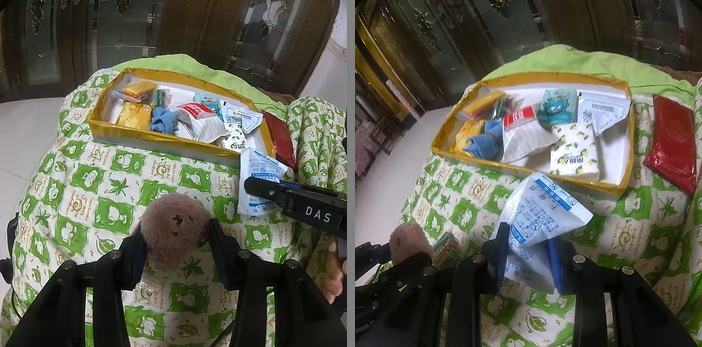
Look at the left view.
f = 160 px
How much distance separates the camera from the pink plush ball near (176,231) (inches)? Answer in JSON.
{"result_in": 3.8}
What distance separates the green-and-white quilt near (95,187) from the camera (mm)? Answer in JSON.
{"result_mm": 190}
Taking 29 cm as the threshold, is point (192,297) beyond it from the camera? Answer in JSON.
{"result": false}
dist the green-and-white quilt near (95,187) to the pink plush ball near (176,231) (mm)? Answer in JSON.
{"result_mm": 139}
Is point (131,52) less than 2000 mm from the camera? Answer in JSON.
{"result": true}
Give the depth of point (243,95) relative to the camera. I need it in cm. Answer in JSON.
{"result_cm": 38.4}
